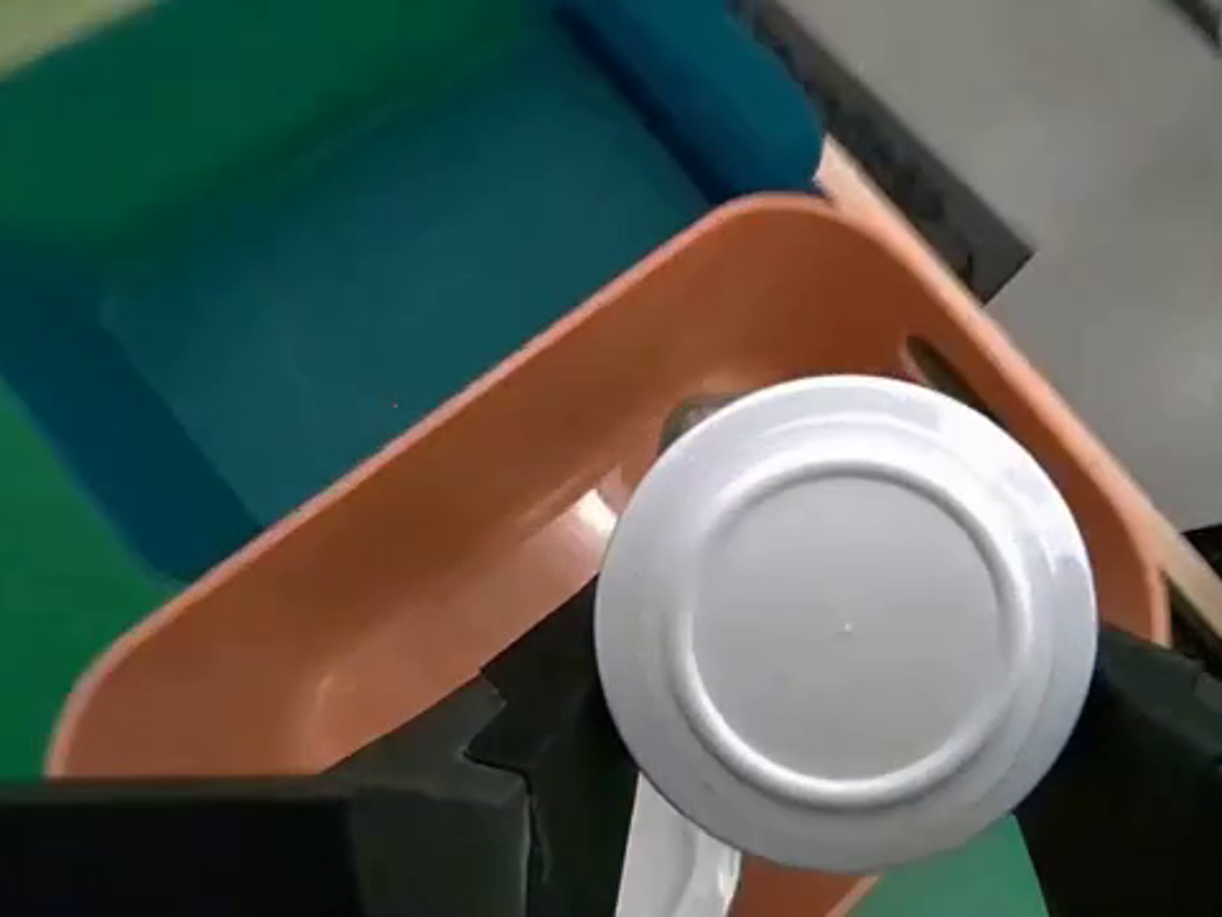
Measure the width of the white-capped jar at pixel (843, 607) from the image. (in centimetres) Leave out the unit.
4.6
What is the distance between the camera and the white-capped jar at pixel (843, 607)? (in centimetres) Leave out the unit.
7.5
